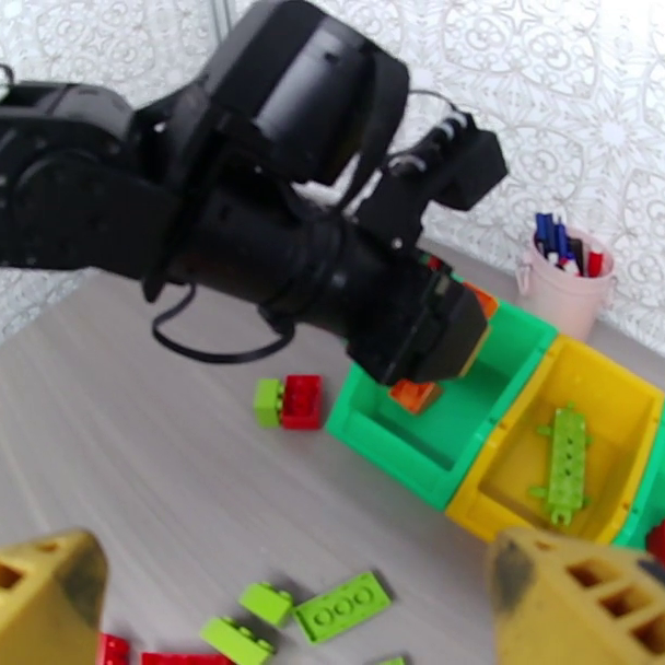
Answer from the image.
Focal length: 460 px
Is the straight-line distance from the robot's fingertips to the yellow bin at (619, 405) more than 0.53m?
No.

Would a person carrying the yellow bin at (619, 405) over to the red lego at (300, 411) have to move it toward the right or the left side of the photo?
left

